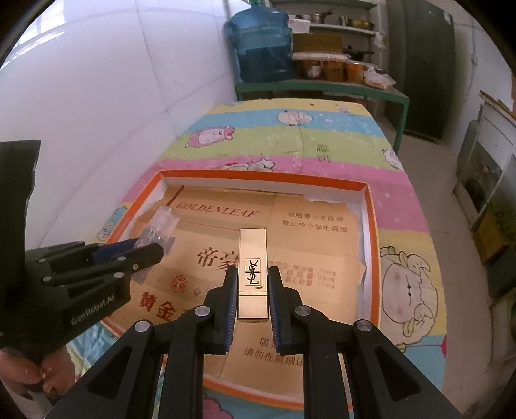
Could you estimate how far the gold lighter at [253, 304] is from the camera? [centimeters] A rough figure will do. 10 cm.
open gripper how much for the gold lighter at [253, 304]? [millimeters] 16 mm.
